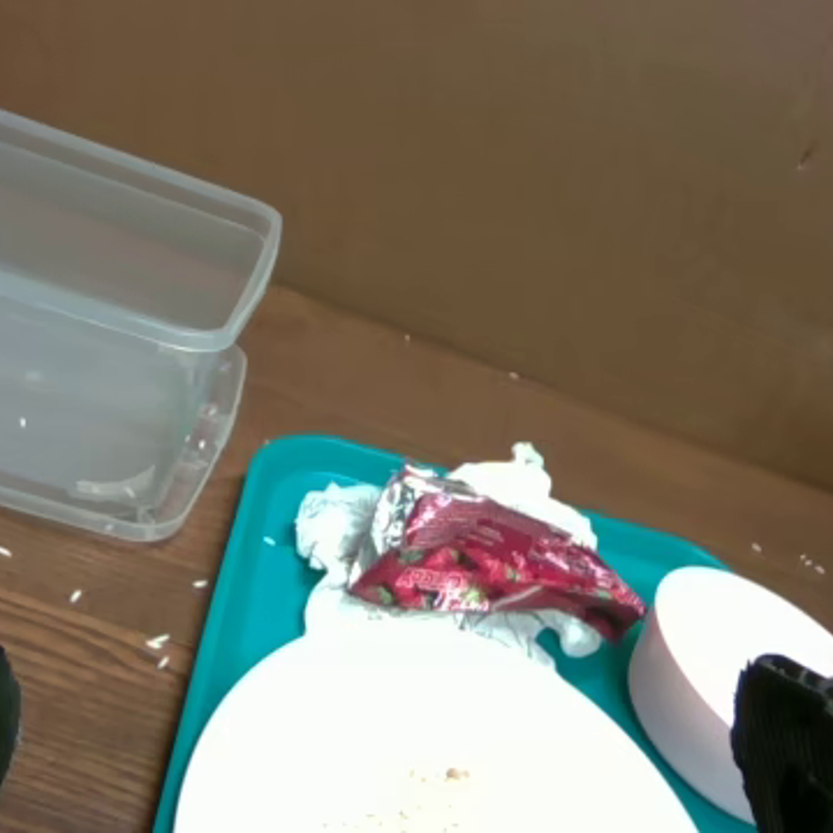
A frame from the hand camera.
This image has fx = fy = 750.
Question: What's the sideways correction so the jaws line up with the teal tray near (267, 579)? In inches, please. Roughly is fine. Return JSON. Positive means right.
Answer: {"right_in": -2}

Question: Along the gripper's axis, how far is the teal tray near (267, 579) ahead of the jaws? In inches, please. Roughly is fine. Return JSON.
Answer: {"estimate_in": 8}

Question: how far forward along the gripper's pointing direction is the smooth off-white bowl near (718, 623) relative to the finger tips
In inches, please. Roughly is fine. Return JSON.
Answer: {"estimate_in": 7}

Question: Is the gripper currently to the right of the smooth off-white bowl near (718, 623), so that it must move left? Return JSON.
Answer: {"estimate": false}

